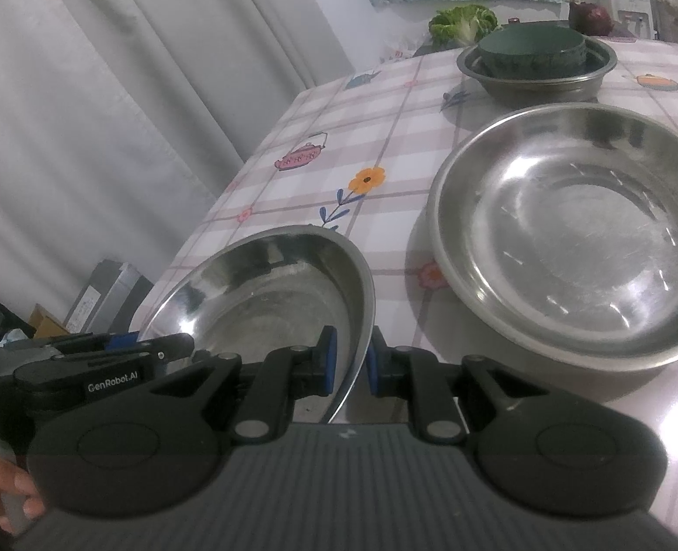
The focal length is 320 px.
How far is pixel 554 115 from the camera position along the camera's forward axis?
175 mm

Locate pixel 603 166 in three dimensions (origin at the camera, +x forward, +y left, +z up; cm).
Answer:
(16.4, -18.8, 7.5)

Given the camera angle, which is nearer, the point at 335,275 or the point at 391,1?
the point at 335,275

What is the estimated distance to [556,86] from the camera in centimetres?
18.0

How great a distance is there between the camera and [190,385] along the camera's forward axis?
0.260ft

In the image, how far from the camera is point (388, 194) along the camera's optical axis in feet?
0.836

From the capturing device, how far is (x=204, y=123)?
1157mm

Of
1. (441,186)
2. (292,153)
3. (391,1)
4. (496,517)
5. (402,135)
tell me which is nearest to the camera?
(496,517)

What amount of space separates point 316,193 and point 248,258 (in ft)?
0.372

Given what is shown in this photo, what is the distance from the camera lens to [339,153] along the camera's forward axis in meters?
0.337

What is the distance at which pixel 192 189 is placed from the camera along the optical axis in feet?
3.831

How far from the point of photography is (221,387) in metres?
0.076

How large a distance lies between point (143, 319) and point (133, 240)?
94.6cm

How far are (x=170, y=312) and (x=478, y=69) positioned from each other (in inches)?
13.71

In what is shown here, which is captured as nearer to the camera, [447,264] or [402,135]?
[447,264]

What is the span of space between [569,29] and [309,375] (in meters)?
0.378

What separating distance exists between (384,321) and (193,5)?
5.334ft

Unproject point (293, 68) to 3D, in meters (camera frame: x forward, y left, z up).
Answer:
(1.493, 0.252, 1.113)

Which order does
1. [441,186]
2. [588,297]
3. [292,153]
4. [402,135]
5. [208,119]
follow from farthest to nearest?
1. [208,119]
2. [292,153]
3. [402,135]
4. [441,186]
5. [588,297]

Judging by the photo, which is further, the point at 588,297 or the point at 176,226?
the point at 176,226

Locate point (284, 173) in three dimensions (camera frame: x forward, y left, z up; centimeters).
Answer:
(36.6, 6.4, 11.9)

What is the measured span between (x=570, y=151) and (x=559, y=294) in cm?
11.9

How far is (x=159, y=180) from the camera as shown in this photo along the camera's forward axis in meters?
1.072
